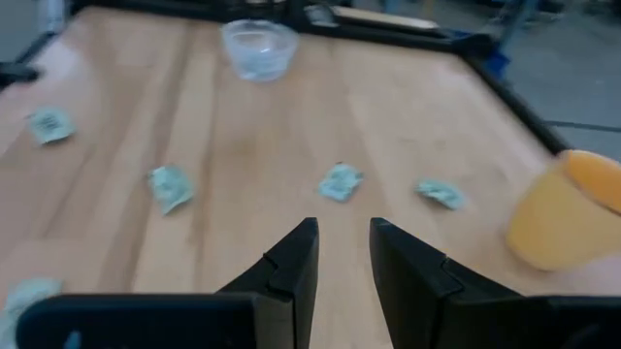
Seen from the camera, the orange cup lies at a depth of 27 cm.
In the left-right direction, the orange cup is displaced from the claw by 21 cm right.
